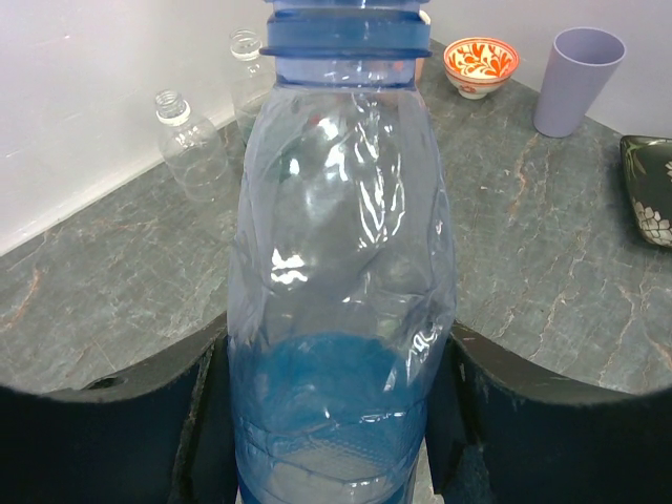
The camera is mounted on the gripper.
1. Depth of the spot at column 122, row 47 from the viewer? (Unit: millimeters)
536 millimeters or so.
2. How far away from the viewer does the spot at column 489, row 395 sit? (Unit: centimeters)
7.4 centimeters or so.
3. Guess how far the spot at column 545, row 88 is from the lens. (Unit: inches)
The camera is 22.7 inches from the spot at column 545, row 88.
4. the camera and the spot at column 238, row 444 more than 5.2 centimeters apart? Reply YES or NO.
YES
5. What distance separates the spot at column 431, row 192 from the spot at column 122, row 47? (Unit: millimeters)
They're about 605 millimeters apart.
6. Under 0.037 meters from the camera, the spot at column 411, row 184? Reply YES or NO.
NO
